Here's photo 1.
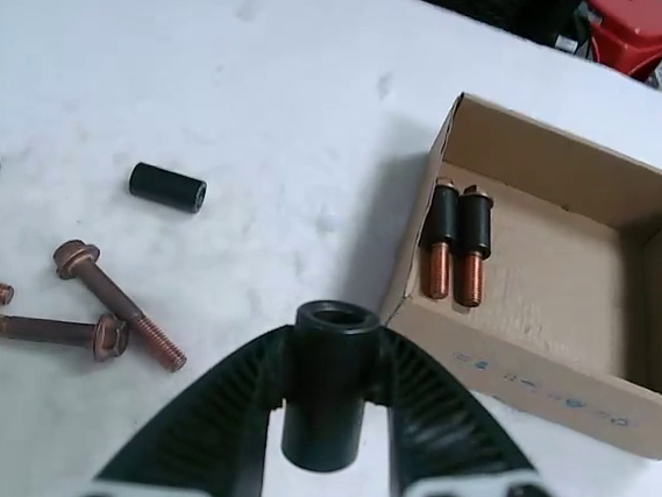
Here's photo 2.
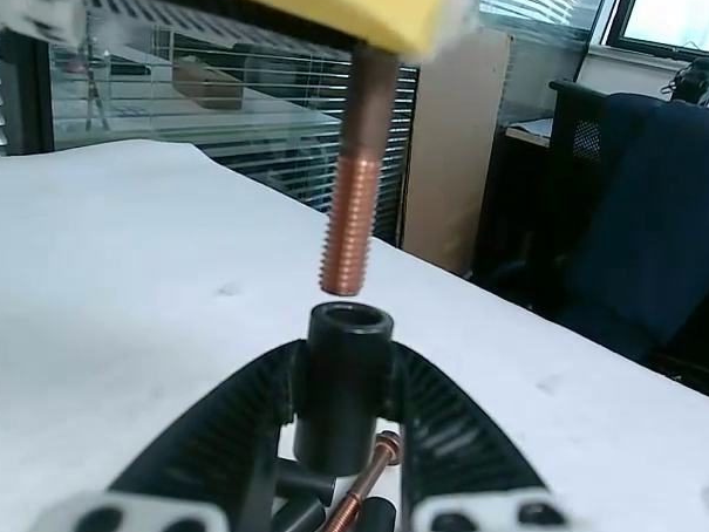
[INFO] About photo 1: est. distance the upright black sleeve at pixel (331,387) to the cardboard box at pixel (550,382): 0.14 m
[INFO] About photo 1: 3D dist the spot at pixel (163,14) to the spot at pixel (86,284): 0.21 m
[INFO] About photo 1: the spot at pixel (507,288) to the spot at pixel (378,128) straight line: 0.13 m
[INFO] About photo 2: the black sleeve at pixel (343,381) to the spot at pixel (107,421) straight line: 0.21 m
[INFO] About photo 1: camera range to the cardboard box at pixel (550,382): 0.22 m
